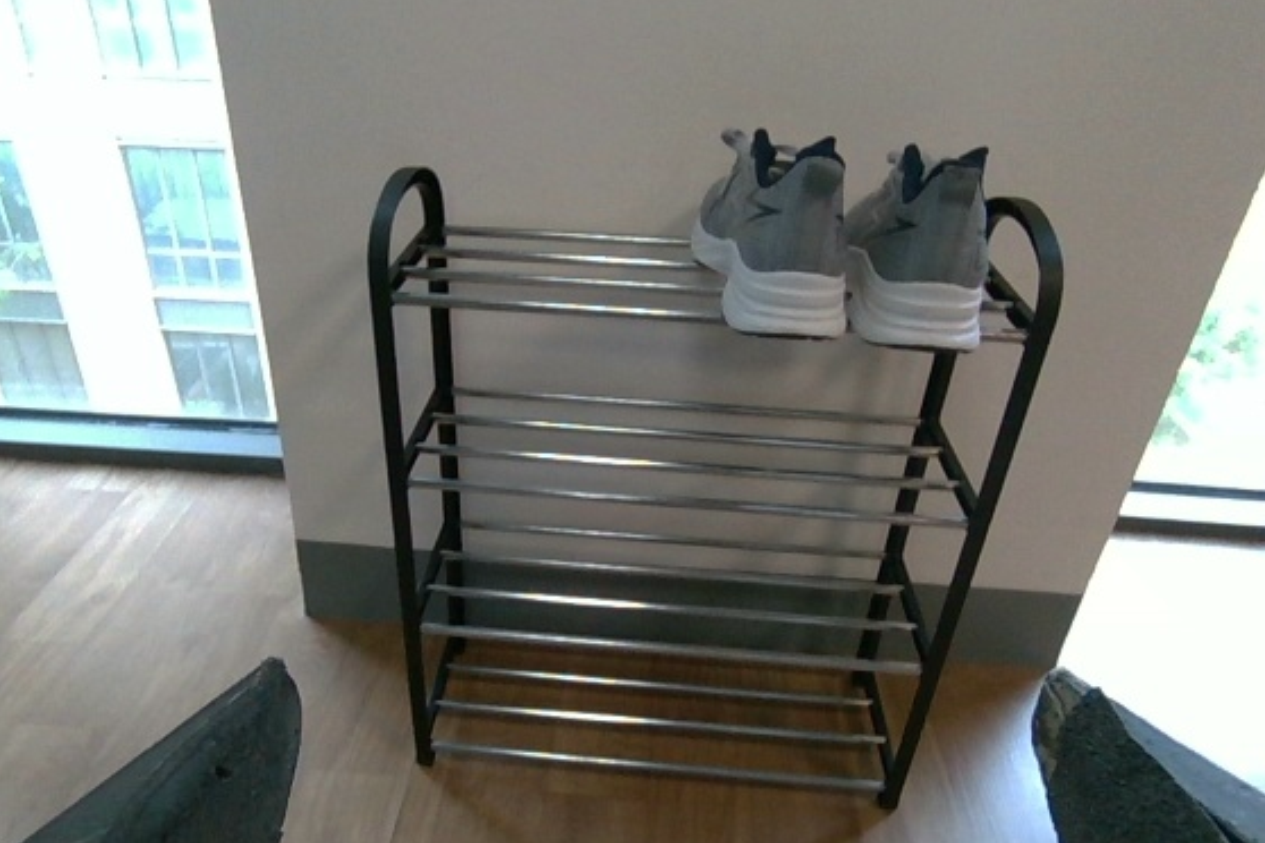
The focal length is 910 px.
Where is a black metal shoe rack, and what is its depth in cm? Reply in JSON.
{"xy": [660, 671], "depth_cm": 99.7}
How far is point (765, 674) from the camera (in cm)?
99.7
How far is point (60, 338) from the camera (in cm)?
146.6
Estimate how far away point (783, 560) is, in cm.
97.7
